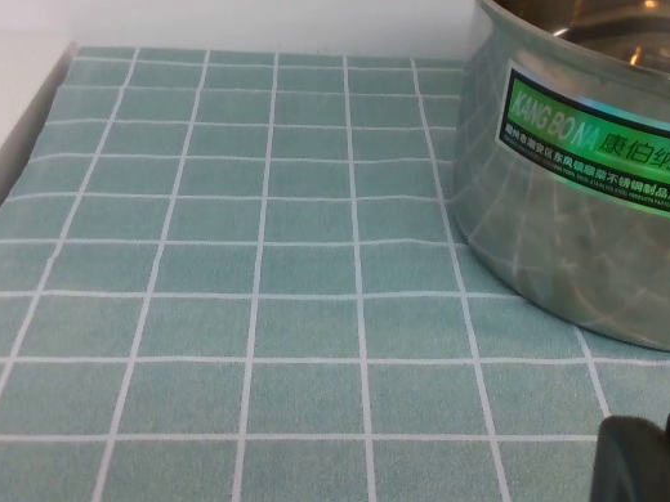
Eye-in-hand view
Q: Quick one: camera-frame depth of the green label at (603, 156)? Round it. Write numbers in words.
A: Thirty centimetres
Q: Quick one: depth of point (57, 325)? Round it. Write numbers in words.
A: Thirty-five centimetres
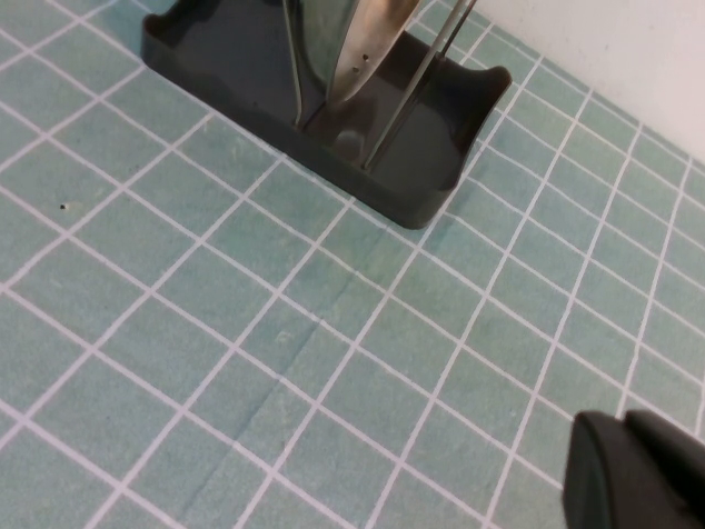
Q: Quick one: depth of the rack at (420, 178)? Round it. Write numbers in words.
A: Forty-three centimetres
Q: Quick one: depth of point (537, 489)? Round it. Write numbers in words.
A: Thirty-three centimetres
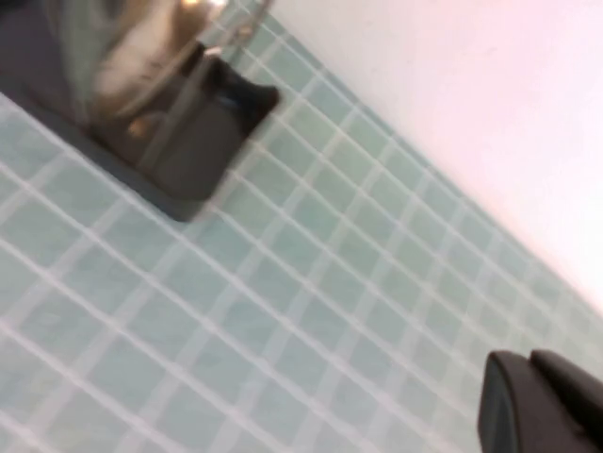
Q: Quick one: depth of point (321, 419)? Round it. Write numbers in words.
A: Forty centimetres
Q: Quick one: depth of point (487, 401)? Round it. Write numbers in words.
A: Eleven centimetres
